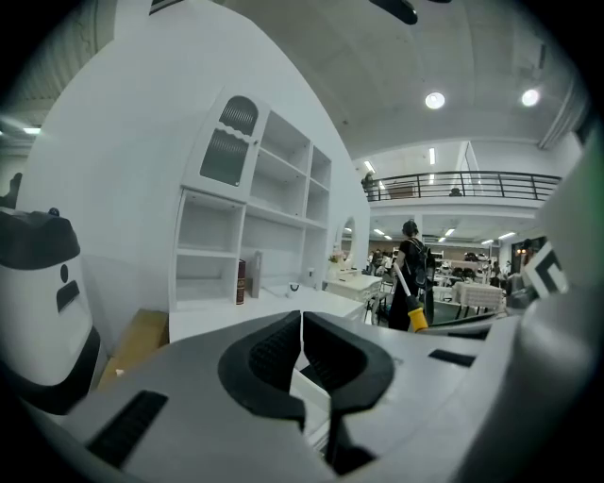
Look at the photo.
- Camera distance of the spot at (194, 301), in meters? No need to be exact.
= 0.56
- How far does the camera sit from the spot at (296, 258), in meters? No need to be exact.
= 1.28
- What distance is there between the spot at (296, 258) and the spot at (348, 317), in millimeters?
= 693
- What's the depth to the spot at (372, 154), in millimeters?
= 4295
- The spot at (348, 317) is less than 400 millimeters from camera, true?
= No.
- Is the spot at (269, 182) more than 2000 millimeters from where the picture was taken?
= No.
